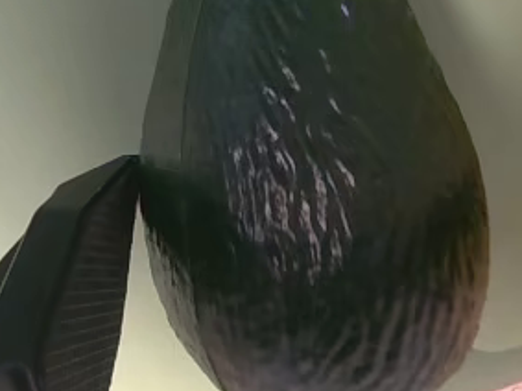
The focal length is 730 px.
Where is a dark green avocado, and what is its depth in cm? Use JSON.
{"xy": [316, 194], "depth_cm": 10.6}
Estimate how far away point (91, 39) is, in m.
0.148
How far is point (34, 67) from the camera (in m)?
0.148
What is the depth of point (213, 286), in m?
0.112
